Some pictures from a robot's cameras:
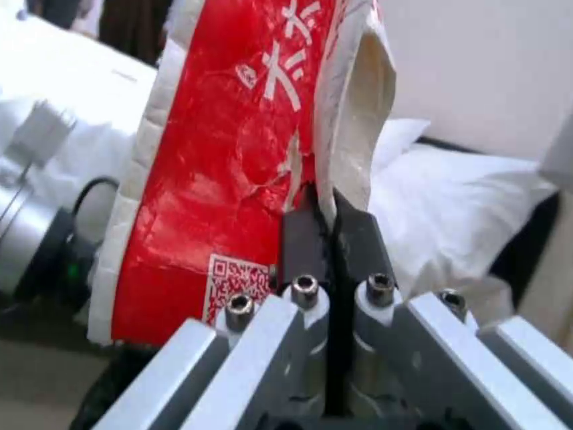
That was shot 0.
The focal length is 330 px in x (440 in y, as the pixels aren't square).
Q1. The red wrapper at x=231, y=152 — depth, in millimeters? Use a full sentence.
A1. Relative to the camera, the red wrapper at x=231, y=152 sits at a depth of 129 mm.

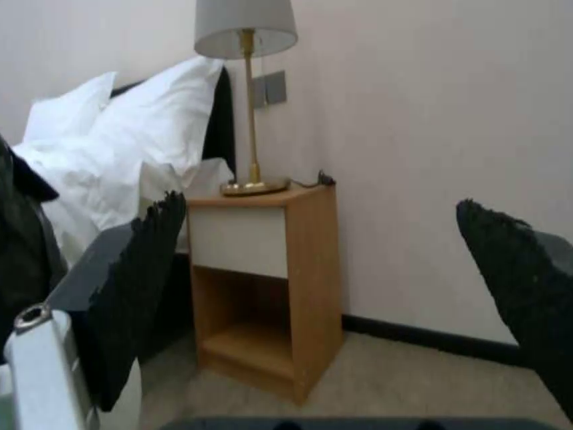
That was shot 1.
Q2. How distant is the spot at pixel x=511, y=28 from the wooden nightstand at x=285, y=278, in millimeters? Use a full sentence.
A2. The real-world distance between the wooden nightstand at x=285, y=278 and the spot at pixel x=511, y=28 is approximately 810 mm.

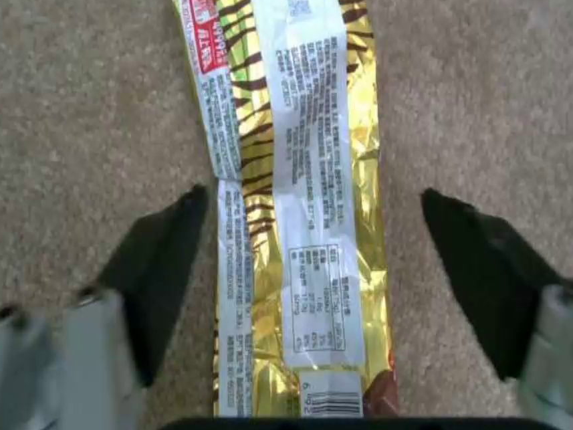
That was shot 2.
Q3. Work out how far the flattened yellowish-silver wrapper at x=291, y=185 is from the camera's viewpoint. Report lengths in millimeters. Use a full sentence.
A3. The estimated depth of the flattened yellowish-silver wrapper at x=291, y=185 from the camera is 138 mm.

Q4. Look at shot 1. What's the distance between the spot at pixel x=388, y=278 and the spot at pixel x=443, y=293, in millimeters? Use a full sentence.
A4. Measured in 3D, the distance from the spot at pixel x=388, y=278 to the spot at pixel x=443, y=293 is 182 mm.

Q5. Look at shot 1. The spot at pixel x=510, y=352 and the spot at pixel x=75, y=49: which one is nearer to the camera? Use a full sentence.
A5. For the spot at pixel x=510, y=352 versus the spot at pixel x=75, y=49, closer to the camera is the spot at pixel x=510, y=352.

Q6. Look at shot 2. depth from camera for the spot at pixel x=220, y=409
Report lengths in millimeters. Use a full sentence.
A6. Relative to the camera, the spot at pixel x=220, y=409 sits at a depth of 132 mm.

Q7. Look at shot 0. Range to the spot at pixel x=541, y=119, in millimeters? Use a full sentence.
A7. Looking through the camera, the spot at pixel x=541, y=119 is about 1200 mm away.

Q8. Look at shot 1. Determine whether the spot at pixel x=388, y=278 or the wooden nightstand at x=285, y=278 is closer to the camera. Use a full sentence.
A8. Between the spot at pixel x=388, y=278 and the wooden nightstand at x=285, y=278, the one closer to the camera is the wooden nightstand at x=285, y=278.

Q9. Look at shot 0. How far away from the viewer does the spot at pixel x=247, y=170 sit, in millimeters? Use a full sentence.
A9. Relative to the camera, the spot at pixel x=247, y=170 sits at a depth of 130 mm.

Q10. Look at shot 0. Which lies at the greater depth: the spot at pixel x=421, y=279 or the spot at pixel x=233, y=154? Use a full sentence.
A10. As for the spot at pixel x=421, y=279 and the spot at pixel x=233, y=154, the farther away is the spot at pixel x=421, y=279.

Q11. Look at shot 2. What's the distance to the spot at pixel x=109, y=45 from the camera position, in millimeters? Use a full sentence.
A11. Looking through the camera, the spot at pixel x=109, y=45 is about 138 mm away.

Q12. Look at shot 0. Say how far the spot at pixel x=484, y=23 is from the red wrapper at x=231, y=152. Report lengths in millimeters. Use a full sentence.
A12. Going straight from the spot at pixel x=484, y=23 to the red wrapper at x=231, y=152 covers 1768 mm.

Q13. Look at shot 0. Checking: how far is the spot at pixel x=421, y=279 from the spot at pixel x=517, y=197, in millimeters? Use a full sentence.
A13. The distance from the spot at pixel x=421, y=279 to the spot at pixel x=517, y=197 is 567 mm.

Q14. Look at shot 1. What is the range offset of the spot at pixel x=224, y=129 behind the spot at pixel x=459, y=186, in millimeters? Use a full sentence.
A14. With the spot at pixel x=459, y=186 set to zero depth, the spot at pixel x=224, y=129 sits at 413 mm.

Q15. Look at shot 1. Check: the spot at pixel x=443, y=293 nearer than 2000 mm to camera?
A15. yes

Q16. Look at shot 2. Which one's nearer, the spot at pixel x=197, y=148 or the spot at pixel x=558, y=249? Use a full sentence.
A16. Between the spot at pixel x=197, y=148 and the spot at pixel x=558, y=249, the one more in the foreground is the spot at pixel x=197, y=148.

